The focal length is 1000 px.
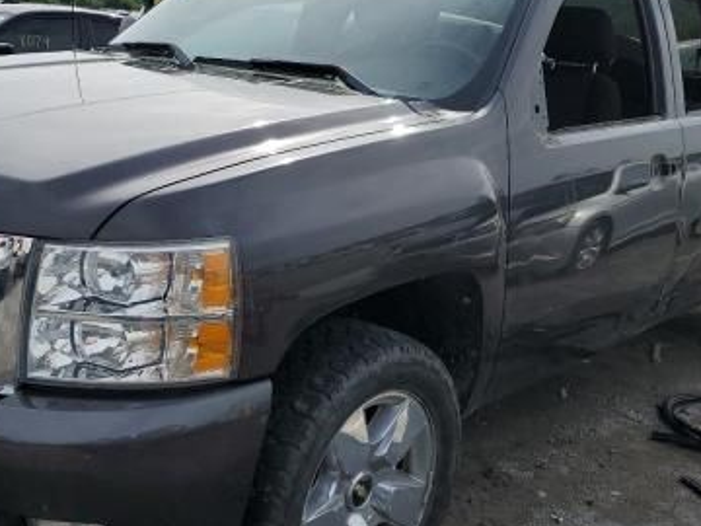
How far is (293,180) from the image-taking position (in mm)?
2266

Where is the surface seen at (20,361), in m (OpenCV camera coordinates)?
(-0.68, 0.20, 2.02)

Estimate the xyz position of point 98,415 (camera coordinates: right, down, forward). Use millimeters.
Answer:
(-510, 309, 1982)

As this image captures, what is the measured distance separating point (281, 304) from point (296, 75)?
120 cm

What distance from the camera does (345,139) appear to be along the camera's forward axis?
8.23ft

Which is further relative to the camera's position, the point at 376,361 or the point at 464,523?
the point at 464,523

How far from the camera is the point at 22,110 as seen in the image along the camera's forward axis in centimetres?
252

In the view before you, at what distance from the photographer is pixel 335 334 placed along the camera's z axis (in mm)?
2517

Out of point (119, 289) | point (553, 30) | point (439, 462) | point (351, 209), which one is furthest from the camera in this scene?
point (553, 30)

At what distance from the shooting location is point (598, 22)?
3.69 metres

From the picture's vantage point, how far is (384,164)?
98.5 inches

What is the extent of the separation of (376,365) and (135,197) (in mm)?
775

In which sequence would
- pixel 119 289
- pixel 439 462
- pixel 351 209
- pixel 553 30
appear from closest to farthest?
pixel 119 289 < pixel 351 209 < pixel 439 462 < pixel 553 30

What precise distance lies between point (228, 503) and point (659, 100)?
2440 mm

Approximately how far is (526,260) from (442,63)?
65 centimetres

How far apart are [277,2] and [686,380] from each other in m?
2.92

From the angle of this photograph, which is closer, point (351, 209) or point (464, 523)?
point (351, 209)

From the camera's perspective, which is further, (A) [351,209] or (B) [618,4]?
(B) [618,4]

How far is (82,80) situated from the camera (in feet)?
9.93

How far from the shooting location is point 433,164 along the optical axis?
2.64 m

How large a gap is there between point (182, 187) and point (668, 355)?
13.3ft

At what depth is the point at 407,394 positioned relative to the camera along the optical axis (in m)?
2.64

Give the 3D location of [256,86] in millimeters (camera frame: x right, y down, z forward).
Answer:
(-286, -532, 3012)
